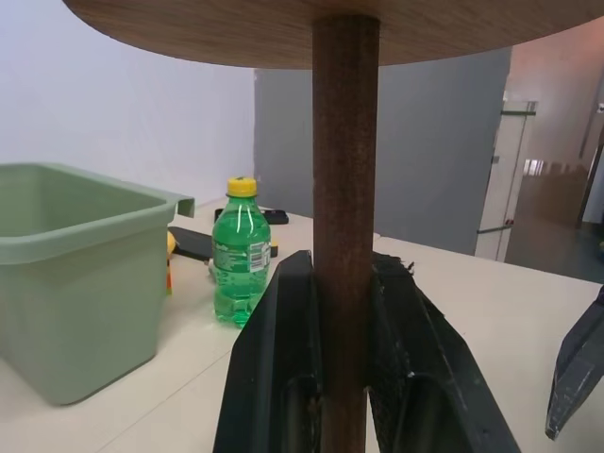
How far does the camera sit from the rod at (346, 189)?
roughly 2.9 inches
Give an estimate of the distance between the surface at (126, 407) and the surface at (111, 187).
roughly 7.9 inches
Tell me how far into the scene the surface at (327, 159) sits, measured from the camera.
roughly 2.9 inches
Check whether the distance from the camera to the surface at (126, 309) is below 7 inches. Yes or no?
no
How distant is the surface at (164, 25) from the rod at (346, 189)?
roughly 2.2 inches
The surface at (111, 187) vs the surface at (593, 336), which is nearer the lens?
the surface at (593, 336)
camera to the surface at (164, 25) distance pls
roughly 3.2 inches
